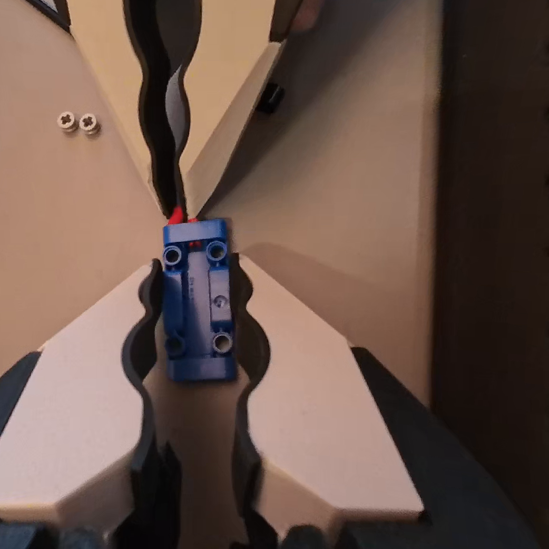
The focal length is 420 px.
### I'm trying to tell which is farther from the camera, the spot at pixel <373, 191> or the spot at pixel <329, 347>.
the spot at pixel <373, 191>

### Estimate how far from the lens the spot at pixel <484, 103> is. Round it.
15 cm

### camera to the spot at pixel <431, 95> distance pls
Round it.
17 cm

